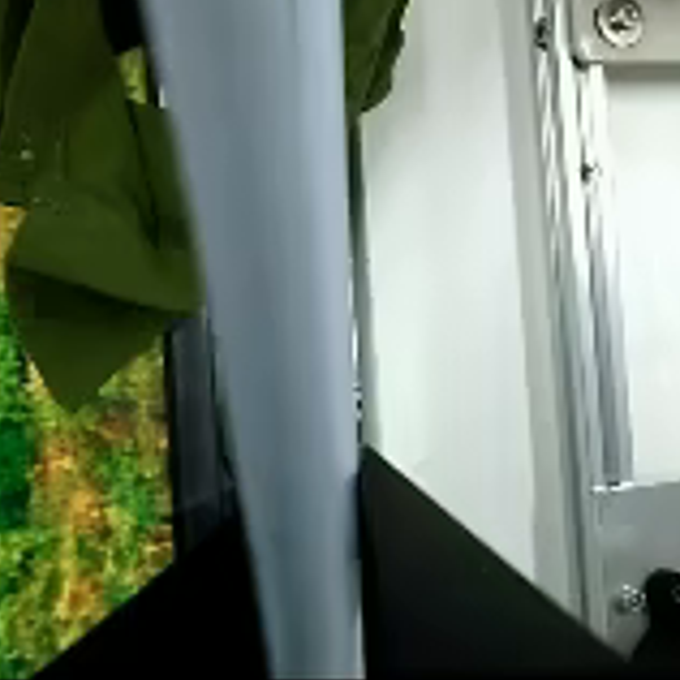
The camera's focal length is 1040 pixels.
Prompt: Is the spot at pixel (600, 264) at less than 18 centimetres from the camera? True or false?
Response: False

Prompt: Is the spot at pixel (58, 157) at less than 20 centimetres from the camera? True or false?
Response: False

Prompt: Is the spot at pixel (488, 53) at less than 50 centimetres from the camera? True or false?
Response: True

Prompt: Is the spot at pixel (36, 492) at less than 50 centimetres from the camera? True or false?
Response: True

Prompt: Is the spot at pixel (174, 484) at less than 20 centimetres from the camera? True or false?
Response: False

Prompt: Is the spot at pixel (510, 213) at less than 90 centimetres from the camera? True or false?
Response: True

